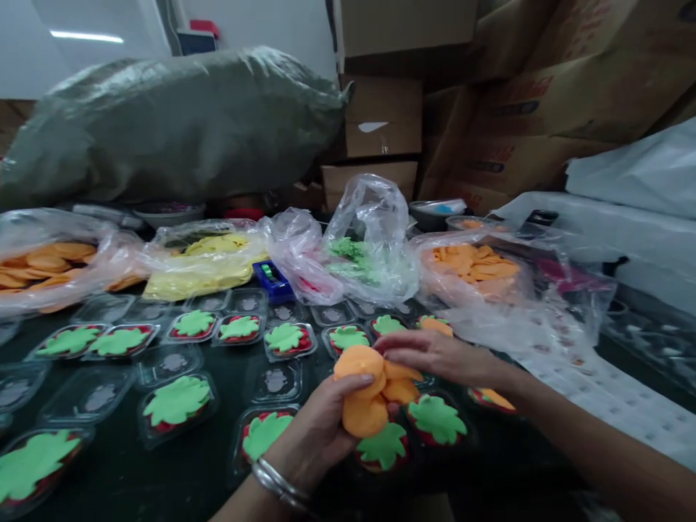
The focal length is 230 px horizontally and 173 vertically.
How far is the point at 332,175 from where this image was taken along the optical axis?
3.907 ft

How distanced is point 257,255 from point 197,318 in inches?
9.50

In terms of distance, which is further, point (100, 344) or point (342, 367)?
point (100, 344)

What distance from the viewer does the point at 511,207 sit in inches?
36.62

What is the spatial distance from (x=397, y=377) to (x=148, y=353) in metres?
0.40

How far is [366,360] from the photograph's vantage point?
0.901 feet

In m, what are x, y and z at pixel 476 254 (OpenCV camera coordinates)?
(0.410, -0.025, 0.779)

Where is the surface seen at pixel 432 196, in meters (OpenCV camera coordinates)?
(0.467, -0.479, 1.343)

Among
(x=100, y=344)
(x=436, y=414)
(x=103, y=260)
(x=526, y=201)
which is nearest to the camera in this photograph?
(x=436, y=414)

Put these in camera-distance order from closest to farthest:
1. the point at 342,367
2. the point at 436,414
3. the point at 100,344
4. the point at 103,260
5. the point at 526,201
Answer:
the point at 342,367, the point at 436,414, the point at 100,344, the point at 103,260, the point at 526,201

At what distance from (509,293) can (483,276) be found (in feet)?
0.27

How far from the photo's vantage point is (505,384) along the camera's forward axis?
0.22m

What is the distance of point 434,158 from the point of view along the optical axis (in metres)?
1.29

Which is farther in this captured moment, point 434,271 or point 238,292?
point 434,271

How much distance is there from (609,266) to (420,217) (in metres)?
0.61

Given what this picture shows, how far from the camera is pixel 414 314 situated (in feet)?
1.77

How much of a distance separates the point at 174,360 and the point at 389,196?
62.4cm

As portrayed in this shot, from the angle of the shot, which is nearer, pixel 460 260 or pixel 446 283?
pixel 446 283

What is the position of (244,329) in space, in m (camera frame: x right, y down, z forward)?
(-0.194, 0.168, 0.412)

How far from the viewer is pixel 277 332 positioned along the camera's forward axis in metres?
0.42

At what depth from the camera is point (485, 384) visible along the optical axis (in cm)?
22.1

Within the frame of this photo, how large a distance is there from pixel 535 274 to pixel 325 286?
23.35 inches

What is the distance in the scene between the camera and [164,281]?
0.51 meters
